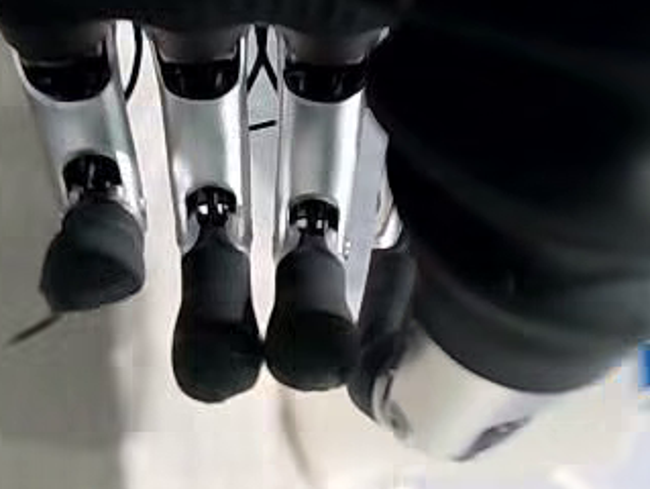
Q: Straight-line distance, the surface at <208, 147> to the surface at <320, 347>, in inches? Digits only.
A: 2.0
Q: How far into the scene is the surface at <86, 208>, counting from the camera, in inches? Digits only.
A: 5.0
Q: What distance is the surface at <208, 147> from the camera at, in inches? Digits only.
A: 5.6
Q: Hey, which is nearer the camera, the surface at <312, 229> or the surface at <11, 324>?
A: surface at <312, 229>
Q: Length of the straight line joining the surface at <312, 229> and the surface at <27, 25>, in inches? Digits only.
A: 2.9
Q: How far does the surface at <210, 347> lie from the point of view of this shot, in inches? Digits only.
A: 5.1
